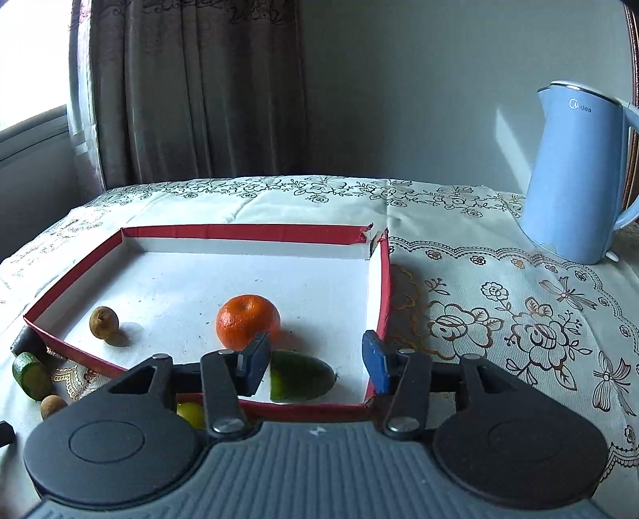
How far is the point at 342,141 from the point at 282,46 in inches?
19.57

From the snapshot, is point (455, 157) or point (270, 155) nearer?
point (455, 157)

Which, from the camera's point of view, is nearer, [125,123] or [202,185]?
[202,185]

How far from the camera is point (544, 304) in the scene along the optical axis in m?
0.230

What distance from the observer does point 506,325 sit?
212 mm

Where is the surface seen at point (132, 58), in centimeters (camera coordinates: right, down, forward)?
(-48.9, -55.2, 53.5)

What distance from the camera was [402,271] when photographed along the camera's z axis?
286 millimetres

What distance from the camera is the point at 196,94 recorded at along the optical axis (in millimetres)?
761

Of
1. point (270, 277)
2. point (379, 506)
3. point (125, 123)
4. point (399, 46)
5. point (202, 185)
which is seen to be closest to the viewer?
point (379, 506)

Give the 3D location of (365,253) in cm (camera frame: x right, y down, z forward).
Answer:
(4.9, -1.2, 29.5)

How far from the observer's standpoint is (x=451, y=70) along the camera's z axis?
0.747 meters

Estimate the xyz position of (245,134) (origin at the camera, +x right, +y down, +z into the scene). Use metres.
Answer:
(-0.262, -0.483, 1.004)

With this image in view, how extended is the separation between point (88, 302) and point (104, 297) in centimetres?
2.3

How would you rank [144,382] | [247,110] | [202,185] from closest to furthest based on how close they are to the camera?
[144,382] → [202,185] → [247,110]

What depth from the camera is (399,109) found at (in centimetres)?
93.0

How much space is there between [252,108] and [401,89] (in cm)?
57.0

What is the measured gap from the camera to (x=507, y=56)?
23.65 inches

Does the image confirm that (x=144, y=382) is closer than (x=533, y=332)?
Yes

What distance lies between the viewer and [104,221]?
452 millimetres

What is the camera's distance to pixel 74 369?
18.2 cm

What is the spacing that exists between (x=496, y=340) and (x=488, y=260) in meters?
0.129

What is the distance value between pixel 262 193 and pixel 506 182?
2.566 feet

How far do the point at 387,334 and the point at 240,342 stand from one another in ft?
0.355
